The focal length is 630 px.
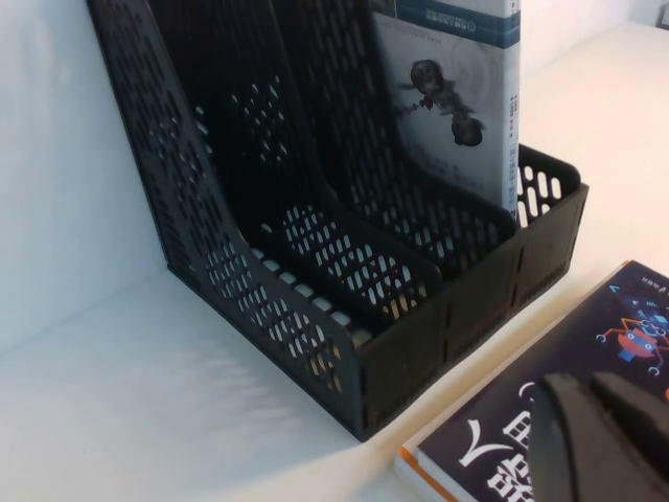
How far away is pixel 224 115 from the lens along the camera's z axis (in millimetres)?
578

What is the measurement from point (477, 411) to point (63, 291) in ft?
1.210

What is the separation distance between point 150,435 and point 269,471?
9.9cm

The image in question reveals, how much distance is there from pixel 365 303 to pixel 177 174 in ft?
0.618

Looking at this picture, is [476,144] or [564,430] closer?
[564,430]

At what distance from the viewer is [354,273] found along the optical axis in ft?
1.845

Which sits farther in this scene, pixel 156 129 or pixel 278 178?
pixel 278 178

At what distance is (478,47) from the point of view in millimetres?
431

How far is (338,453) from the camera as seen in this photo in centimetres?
43.8

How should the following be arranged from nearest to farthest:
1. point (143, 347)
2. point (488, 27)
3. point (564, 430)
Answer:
point (564, 430)
point (488, 27)
point (143, 347)

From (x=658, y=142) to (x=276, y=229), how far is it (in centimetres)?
43.1

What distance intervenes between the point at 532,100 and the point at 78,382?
2.017 ft

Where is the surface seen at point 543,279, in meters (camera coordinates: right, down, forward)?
(0.174, 0.017, 0.519)

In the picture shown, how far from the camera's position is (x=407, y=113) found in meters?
0.536

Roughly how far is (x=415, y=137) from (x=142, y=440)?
327 mm

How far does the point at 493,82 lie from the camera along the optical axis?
43.5 centimetres

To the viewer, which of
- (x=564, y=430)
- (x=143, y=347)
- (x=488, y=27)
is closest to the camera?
(x=564, y=430)

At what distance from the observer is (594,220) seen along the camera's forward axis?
1.985 feet

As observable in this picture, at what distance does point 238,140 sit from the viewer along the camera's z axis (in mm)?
589

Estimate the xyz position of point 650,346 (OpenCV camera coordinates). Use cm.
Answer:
(21.6, 5.9, 42.9)

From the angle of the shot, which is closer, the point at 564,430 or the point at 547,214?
the point at 564,430

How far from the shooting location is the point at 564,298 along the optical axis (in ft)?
1.738

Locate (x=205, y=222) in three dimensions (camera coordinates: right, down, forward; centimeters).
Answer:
(-9.6, -2.8, 48.3)
